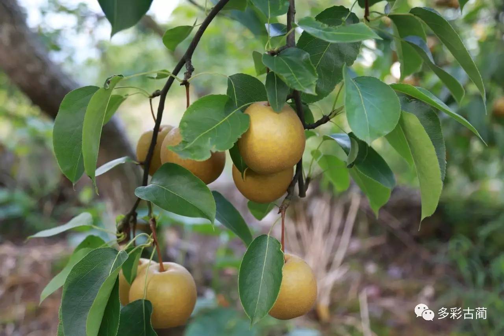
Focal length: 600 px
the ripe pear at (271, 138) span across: 6.6 centimeters.
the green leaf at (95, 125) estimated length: 10.2 centimeters.
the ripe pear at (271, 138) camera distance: 53.6 centimeters.
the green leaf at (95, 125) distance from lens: 56.4 centimeters.
